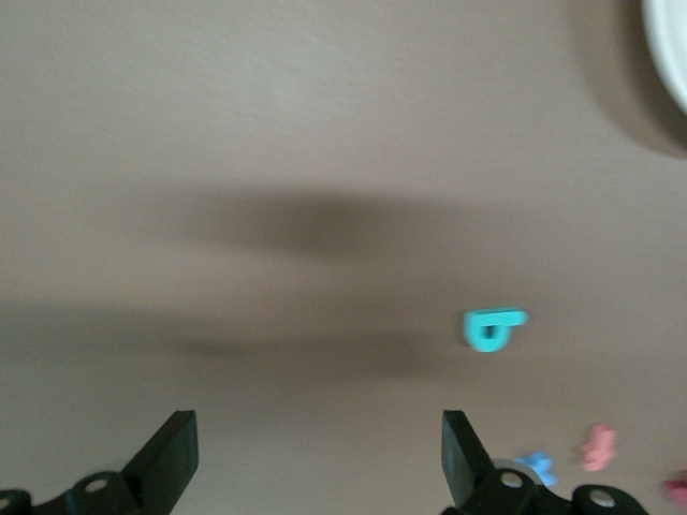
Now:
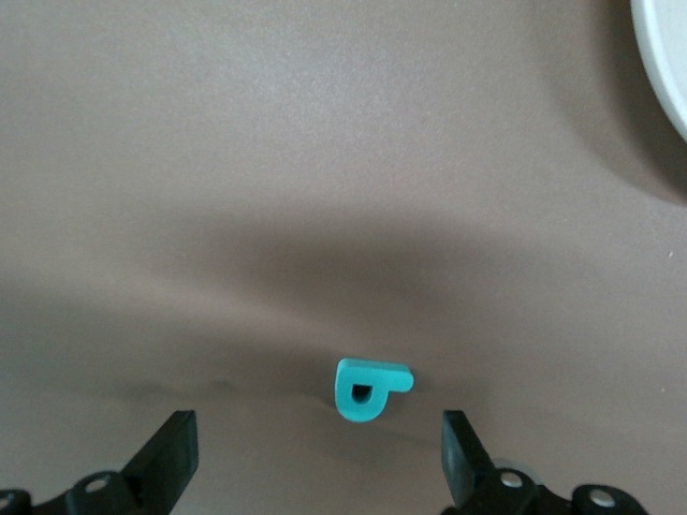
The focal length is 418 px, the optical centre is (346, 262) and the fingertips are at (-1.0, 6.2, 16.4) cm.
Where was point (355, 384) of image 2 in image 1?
[483, 326]
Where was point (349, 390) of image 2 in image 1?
[479, 331]
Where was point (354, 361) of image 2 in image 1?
[480, 310]
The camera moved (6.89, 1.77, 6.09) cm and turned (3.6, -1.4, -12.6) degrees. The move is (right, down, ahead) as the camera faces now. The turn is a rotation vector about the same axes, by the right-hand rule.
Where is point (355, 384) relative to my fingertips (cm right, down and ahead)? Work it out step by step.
In image 1: (483, 326)
Lens distortion: small
Corrected for the turn = (483, 326) rotated by (-3.6, 1.4, 12.6) degrees = (476, 384)
Disparity in x = 476 - 355 = 121 px
Pixels from centre = 476 - 346 = 130 px
Depth = (focal length * move right - pixels from centre * move ahead) / disparity = (418 * 6.89 - 130 * 6.09) / 121 = (2880.02 - 791.7) / 121 = 2088.32 / 121 = 17.3 cm
Right of the camera = (x - centre x) * depth / focal length = (355 - 346) * 17.3 / 418 = 0.4 cm
Down from the camera = (y - centre y) * depth / focal length = (384 - 262) * 17.3 / 418 = 5.0 cm
From the fingertips = (right, down, depth) - fingertips = (0.4, 5.0, 17.3) - (-1.0, 6.2, 16.4) = (1.4, -1.2, 0.9) cm
Between the fingers? maybe
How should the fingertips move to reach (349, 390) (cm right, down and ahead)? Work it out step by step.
In image 1: (479, 331)
Lens distortion: small
Corrected for the turn = (479, 331) rotated by (-3.6, 1.4, 12.6) degrees = (471, 388)
Disparity in x = 471 - 349 = 122 px
Pixels from centre = 471 - 346 = 125 px
Depth = (focal length * move right - pixels from centre * move ahead) / disparity = (418 * 6.89 - 125 * 6.09) / 122 = (2880.02 - 761.25) / 122 = 2118.77 / 122 = 17.4 cm
Right of the camera = (x - centre x) * depth / focal length = (349 - 346) * 17.4 / 418 = 0.1 cm
Down from the camera = (y - centre y) * depth / focal length = (390 - 262) * 17.4 / 418 = 5.3 cm
From the fingertips = (right, down, depth) - fingertips = (0.1, 5.3, 17.4) - (-1.0, 6.2, 16.4) = (1.1, -0.9, 1.0) cm
Between the fingers? maybe
